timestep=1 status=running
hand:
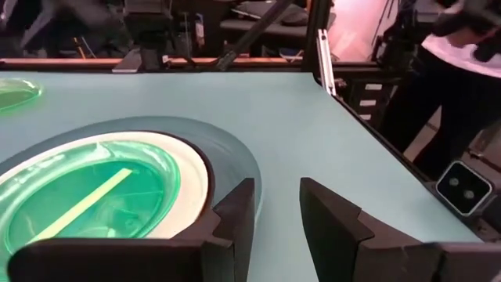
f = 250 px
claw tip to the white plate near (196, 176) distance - 14.9 centimeters
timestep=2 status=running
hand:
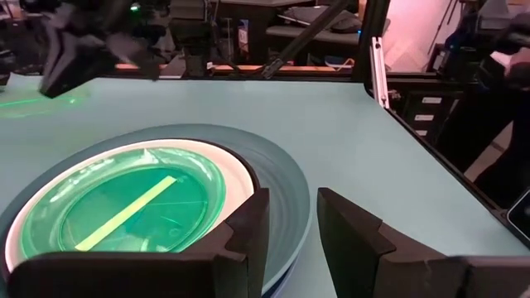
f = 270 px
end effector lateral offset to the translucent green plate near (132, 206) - 13.0 centimeters to the left
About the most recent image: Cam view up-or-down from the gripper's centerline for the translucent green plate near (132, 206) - down
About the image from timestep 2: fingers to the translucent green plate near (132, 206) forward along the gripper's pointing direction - 10.9 centimeters
